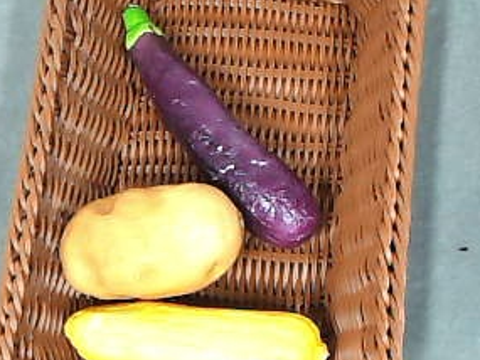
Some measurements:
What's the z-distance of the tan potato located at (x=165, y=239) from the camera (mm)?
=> It's about 363 mm away.
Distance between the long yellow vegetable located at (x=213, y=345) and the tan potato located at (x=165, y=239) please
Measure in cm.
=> Approximately 5.7 cm.
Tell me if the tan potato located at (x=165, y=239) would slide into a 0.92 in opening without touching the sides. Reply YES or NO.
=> NO
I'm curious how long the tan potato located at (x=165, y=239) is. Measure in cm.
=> About 9.1 cm, I think.
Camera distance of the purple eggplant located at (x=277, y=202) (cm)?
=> Roughly 38.5 cm from the viewpoint.
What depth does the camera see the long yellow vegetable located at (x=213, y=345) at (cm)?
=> 37.2 cm, roughly.
